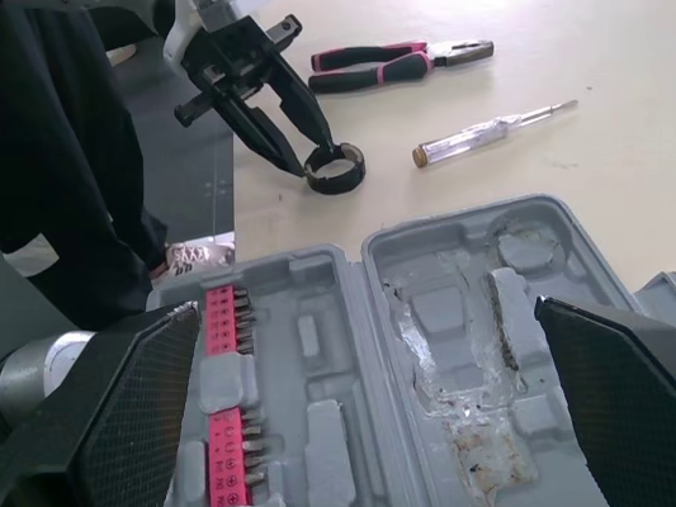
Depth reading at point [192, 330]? About 97 millimeters.
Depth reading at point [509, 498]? About 200 millimeters.
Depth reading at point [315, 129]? About 342 millimeters.
